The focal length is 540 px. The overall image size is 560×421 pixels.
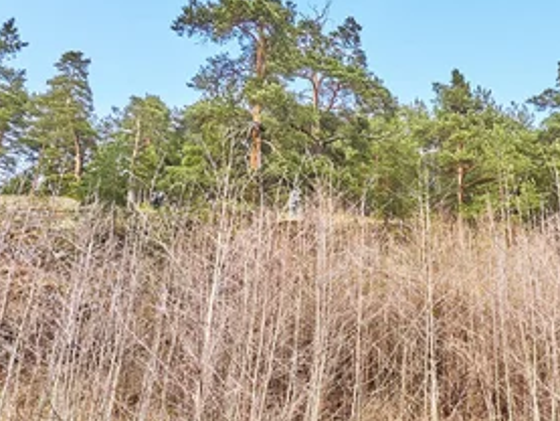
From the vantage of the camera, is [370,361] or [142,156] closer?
[370,361]

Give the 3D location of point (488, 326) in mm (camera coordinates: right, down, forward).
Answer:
(2129, 1186, 5174)

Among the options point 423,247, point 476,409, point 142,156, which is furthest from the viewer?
point 142,156

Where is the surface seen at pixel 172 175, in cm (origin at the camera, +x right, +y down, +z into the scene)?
(-176, -61, 1028)

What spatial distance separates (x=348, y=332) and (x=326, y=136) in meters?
6.57

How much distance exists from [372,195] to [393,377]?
616cm

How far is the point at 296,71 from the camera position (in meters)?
12.7

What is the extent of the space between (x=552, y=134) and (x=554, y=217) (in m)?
6.73

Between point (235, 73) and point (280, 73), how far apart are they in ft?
3.42

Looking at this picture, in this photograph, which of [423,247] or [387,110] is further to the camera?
[387,110]

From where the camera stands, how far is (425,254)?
4404 millimetres

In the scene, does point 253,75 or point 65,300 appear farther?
point 253,75

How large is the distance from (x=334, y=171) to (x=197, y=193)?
252cm

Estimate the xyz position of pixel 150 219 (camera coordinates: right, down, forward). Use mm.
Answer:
(-1339, 110, 6455)

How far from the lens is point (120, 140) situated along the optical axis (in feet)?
42.1

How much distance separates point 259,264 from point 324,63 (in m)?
9.03

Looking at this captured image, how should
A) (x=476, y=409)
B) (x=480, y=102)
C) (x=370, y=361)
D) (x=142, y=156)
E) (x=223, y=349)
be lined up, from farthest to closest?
(x=480, y=102)
(x=142, y=156)
(x=370, y=361)
(x=476, y=409)
(x=223, y=349)

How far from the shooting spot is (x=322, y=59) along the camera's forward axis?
39.9 feet

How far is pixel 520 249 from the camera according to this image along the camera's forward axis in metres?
5.27

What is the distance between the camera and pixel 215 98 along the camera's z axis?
11.9 metres

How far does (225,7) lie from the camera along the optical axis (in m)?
12.3

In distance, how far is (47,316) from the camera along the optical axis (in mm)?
5240

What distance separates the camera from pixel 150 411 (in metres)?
4.93
